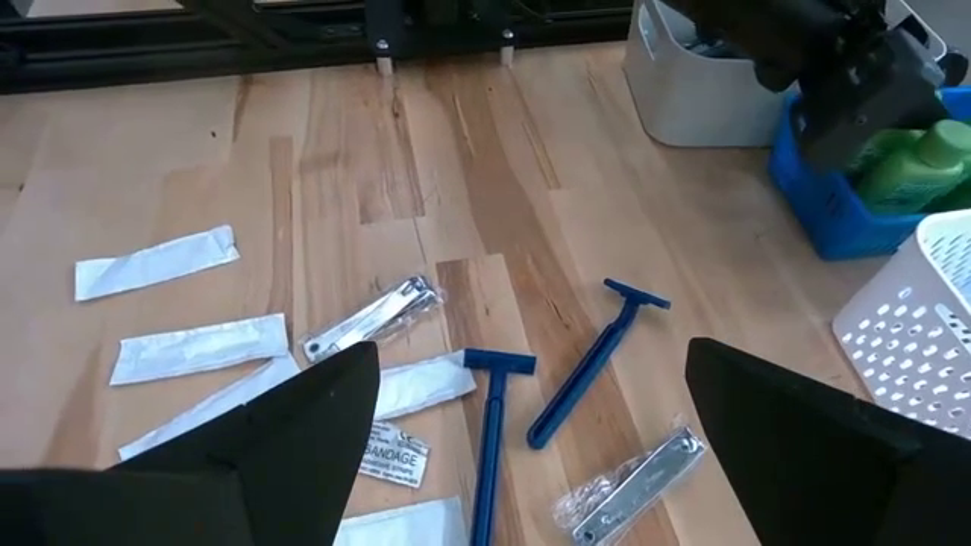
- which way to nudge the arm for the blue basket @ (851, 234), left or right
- Right, no doubt.
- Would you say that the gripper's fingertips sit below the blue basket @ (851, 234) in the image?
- Yes.
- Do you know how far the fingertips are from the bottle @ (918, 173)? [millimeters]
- roughly 284 mm
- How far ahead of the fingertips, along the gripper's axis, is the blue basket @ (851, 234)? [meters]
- The blue basket @ (851, 234): 0.193 m.
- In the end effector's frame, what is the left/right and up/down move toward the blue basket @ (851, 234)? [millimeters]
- It's 207 mm right and 27 mm down.
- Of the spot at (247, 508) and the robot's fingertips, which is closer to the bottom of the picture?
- The spot at (247, 508) is closer to the bottom edge than the robot's fingertips.
